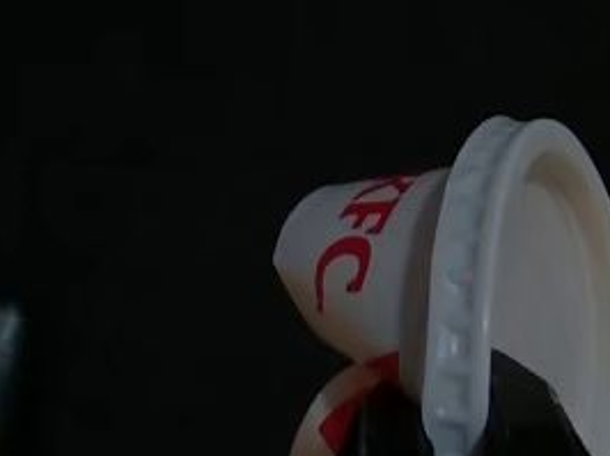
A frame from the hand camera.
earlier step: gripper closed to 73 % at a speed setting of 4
From pixel 590,399, how far is the point seen at 464,294? In centimeters, please. Answer in a sentence.
The Euclidean distance from pixel 590,399 to the point seen at 464,294 measures 7.2 cm.
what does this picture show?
it shows a sideways white container with red print and a pale round lid or rim against a very dark background.
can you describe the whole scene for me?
a white paper container with red lettering and a pale plastic lid or rim sits on the right side, tilted sideways. below it there's another white and red item, partly hidden by something dark at the bottom edge. the rest of the view is almost completely black, apart from a faint blurry grey patch at the left edge.
Kindly provide the distance between pixel 585,349 and pixel 466,221. In centimeters, please. Answer in a sentence.
The estimated distance from pixel 466,221 to pixel 585,349 is 6.6 cm.
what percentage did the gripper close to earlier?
it closed to 73 %.
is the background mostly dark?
yes, it's almost all black.
Estimate depth: pixel 503,420. In centimeters, please. Answer in a sentence.
The camera depth at pixel 503,420 is 8.2 cm.
